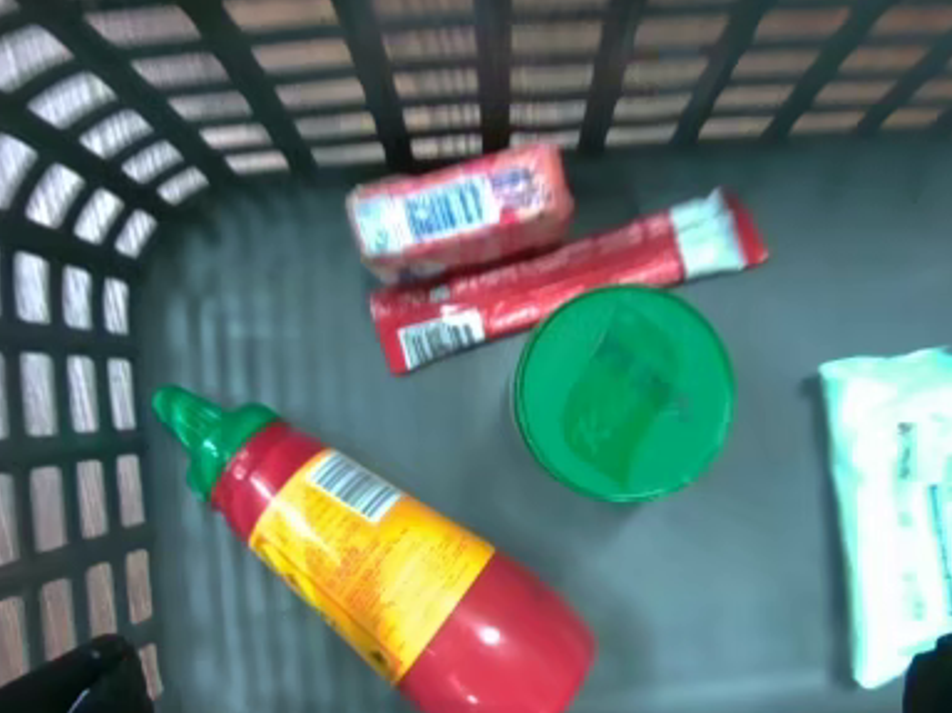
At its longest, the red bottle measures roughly 7 in.
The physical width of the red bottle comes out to 2 in.
